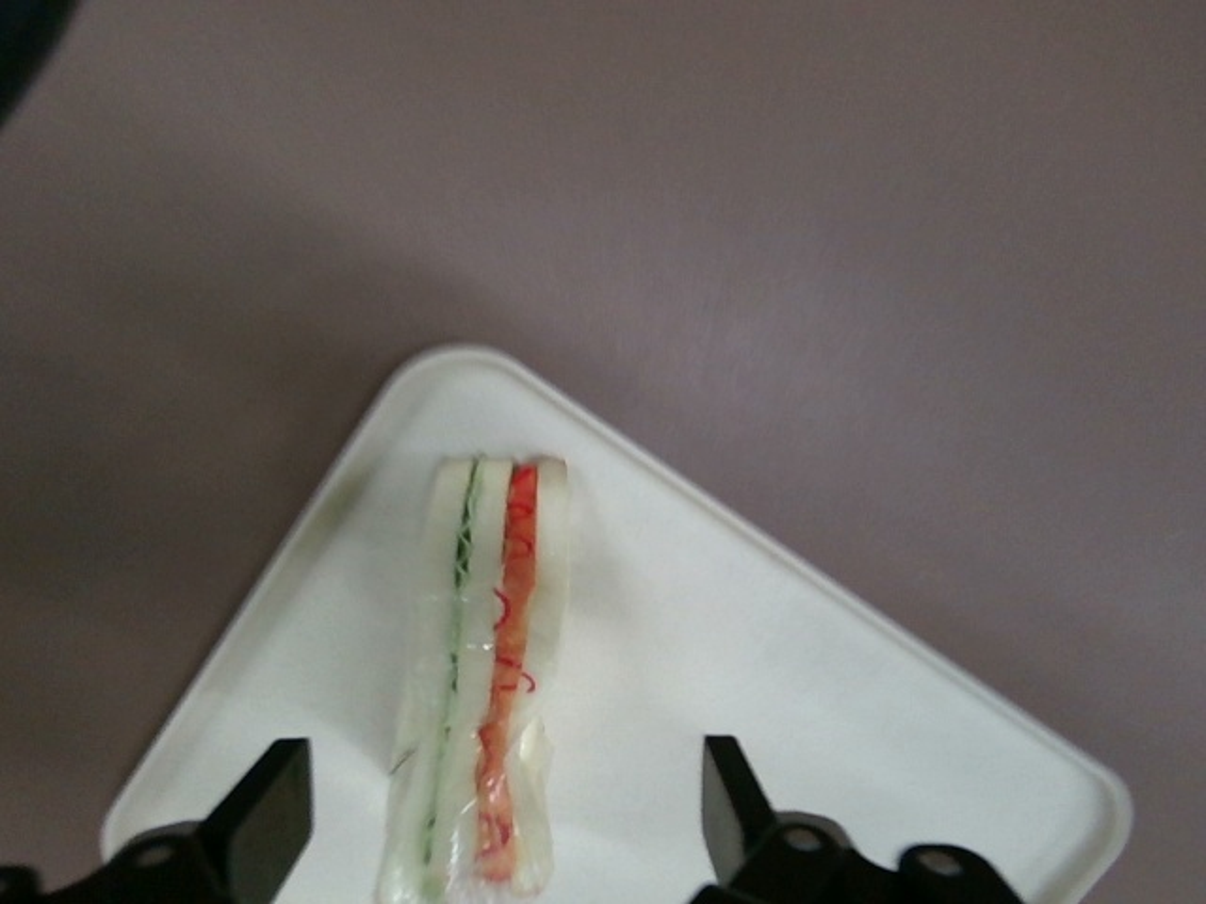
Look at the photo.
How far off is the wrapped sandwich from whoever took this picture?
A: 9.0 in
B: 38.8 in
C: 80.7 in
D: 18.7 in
A
